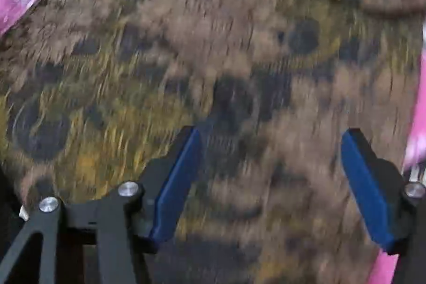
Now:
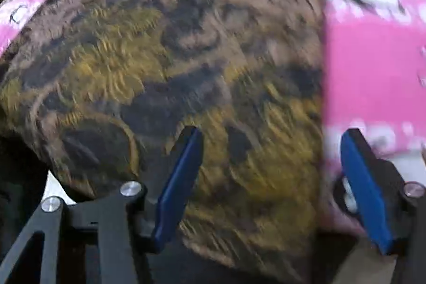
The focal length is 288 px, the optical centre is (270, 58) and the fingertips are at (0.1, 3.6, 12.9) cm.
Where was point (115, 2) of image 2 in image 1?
[131, 54]
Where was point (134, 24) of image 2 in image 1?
[152, 120]
